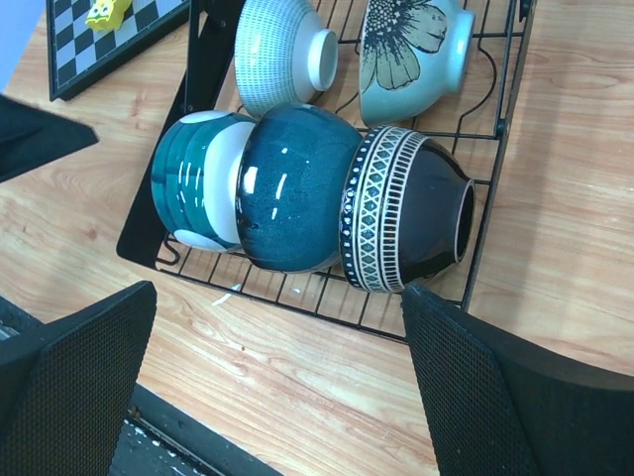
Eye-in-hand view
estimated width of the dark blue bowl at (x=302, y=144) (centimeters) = 6.2
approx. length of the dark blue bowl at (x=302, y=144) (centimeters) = 10.9
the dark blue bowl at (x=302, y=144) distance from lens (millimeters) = 255
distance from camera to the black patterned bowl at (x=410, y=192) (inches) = 9.2
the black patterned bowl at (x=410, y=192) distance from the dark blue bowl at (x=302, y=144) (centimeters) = 7.0
